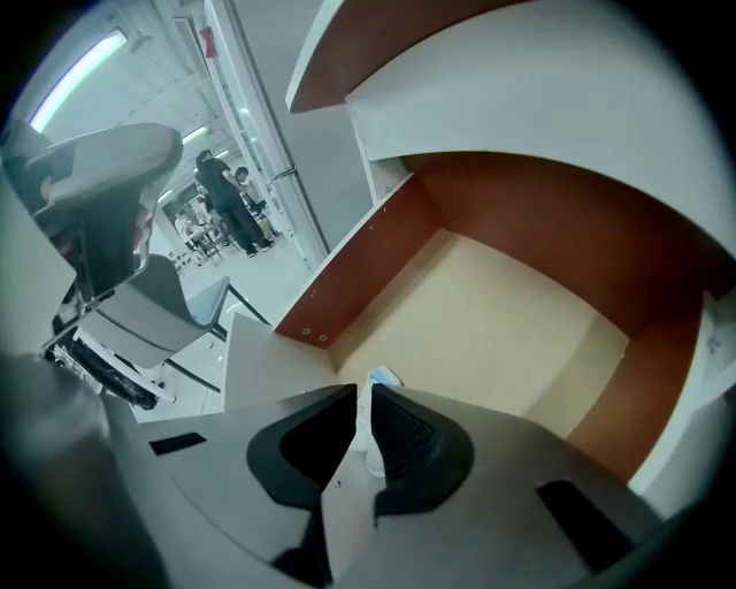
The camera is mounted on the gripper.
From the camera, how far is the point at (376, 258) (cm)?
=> 21.3 cm.
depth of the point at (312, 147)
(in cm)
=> 38.3 cm.
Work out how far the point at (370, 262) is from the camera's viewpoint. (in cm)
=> 21.3 cm.
